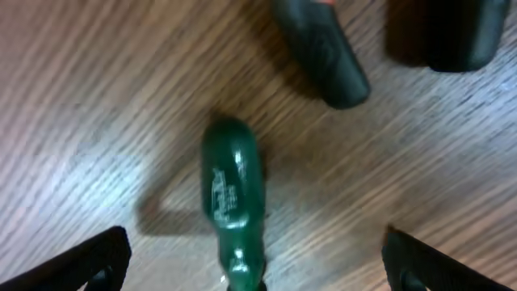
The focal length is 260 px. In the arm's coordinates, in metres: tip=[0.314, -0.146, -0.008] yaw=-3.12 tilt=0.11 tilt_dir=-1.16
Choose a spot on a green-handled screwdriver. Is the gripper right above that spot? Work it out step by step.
Green-handled screwdriver: at (233, 190)
Spot straight below the gripper: (255, 240)
Offset right in the image ≈ -0.005 m
Offset up in the image ≈ 0.028 m
Image right, in the arm's axes = (cos(yaw), sin(yaw)) = (cos(-3.12), sin(-3.12)) = (-1.000, -0.022)
Image up, in the arm's axes = (-sin(yaw), cos(yaw)) = (0.022, -1.000)
Move = offset right × image right + offset up × image up = -0.005 × (-1.000, -0.022) + 0.028 × (0.022, -1.000) = (0.006, -0.028) m
Goal = tip + move = (0.314, -0.146) + (0.006, -0.028) = (0.320, -0.174) m
Length of the move = √(0.006² + (-0.028)²) = 0.029 m
Lined up (within 0.02 m)? 0.029 ≥ 0.02, so no
